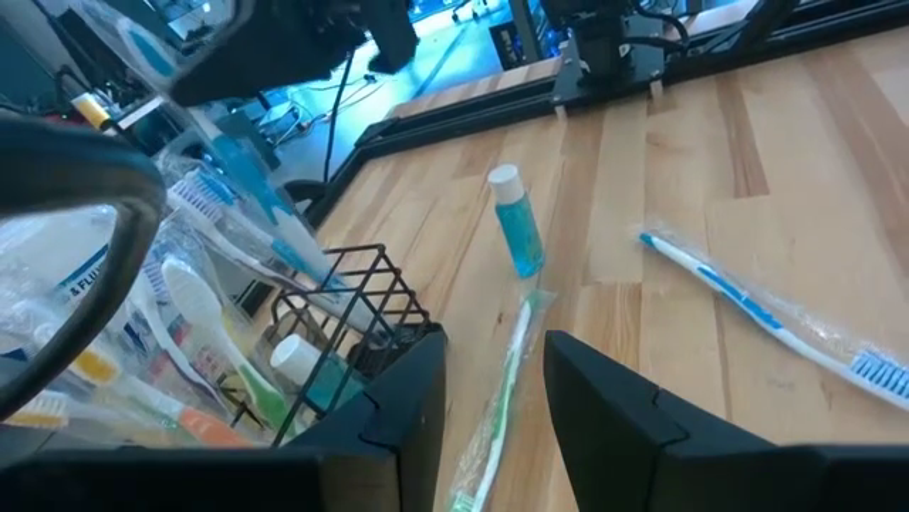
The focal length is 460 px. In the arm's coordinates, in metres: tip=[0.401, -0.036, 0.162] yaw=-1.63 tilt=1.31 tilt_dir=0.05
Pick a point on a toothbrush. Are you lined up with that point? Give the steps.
Toothbrush: at (196, 303)
Where the gripper would land if it went straight down: below the picture
Offset right in the picture ~ -0.121 m
Offset up in the picture ~ 0.059 m
Picture right, in the arm's axes = (cos(yaw), sin(yaw)) = (cos(-1.63), sin(-1.63)) = (-0.059, -0.998)
Picture up, in the arm's axes = (-sin(yaw), cos(yaw)) = (0.998, -0.059)
Move = offset right * picture right + offset up * picture up = -0.121 * (-0.059, -0.998) + 0.059 * (0.998, -0.059) = (0.066, 0.117) m
Goal = tip + move = (0.401, -0.036) + (0.066, 0.117) = (0.467, 0.081) m
Distance to move = sqrt(0.066**2 + 0.117**2) = 0.134 m
Lined up (within 0.02 m)? 0.134 >= 0.02, so no
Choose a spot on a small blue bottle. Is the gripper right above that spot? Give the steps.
Small blue bottle: at (513, 201)
Where the gripper would land if it went straight down: below the picture
Offset right in the picture ~ -0.004 m
Offset up in the picture ~ 0.216 m
Picture right, in the arm's axes = (cos(yaw), sin(yaw)) = (cos(-1.63), sin(-1.63)) = (-0.059, -0.998)
Picture up, in the arm's axes = (-sin(yaw), cos(yaw)) = (0.998, -0.059)
Move = offset right * picture right + offset up * picture up = -0.004 * (-0.059, -0.998) + 0.216 * (0.998, -0.059) = (0.216, -0.009) m
Goal = tip + move = (0.401, -0.036) + (0.216, -0.009) = (0.617, -0.045) m
Distance to move = sqrt(0.216**2 + (-0.009)**2) = 0.216 m
Lined up (within 0.02 m)? 0.216 >= 0.02, so no
